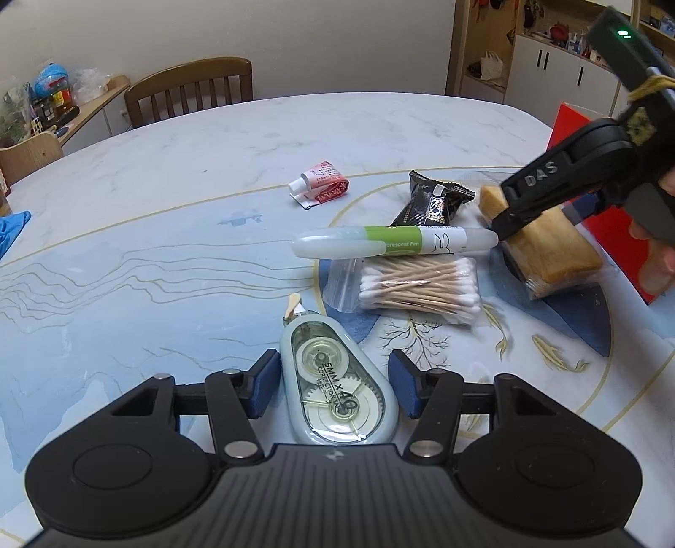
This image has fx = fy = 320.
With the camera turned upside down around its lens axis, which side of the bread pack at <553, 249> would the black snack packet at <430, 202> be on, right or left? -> Right
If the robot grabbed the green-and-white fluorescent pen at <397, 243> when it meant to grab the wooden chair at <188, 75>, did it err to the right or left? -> Right
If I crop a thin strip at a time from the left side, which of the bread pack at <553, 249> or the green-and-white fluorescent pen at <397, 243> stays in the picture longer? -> The bread pack
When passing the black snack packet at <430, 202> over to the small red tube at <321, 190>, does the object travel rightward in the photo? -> No
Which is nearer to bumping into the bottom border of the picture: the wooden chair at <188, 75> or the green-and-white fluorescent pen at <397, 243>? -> The green-and-white fluorescent pen
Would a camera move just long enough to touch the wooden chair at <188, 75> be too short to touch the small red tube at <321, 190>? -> No
